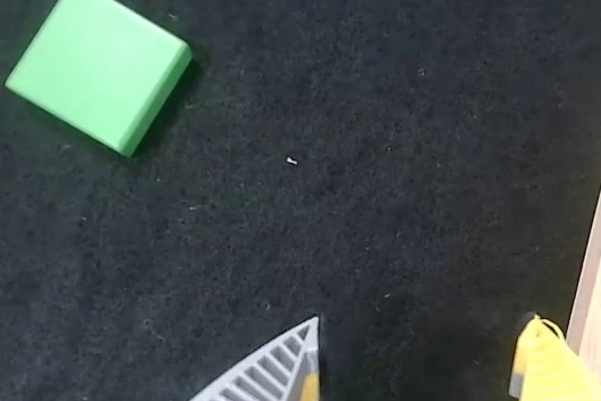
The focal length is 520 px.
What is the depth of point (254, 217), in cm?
15.1
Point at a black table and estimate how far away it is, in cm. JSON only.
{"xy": [398, 160], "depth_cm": 15.6}
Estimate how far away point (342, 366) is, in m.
0.150
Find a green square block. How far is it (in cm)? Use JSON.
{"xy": [100, 66], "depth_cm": 14.3}
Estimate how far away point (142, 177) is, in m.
0.149
